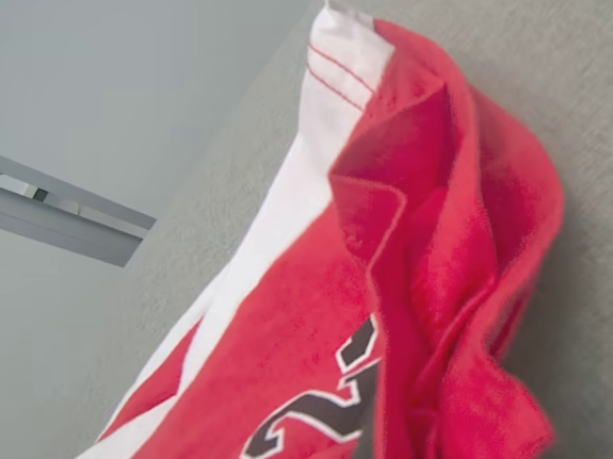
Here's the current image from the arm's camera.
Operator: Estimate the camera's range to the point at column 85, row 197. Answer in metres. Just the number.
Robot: 0.612
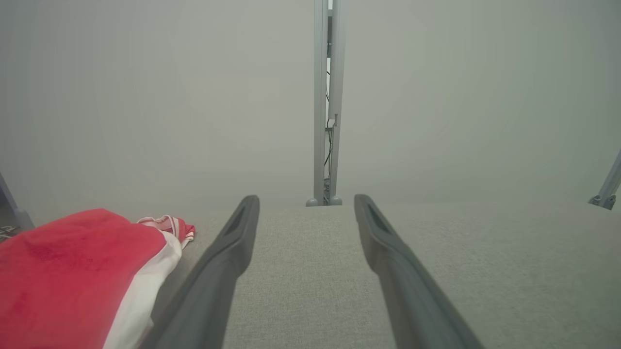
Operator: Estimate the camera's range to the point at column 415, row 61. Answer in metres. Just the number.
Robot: 0.599
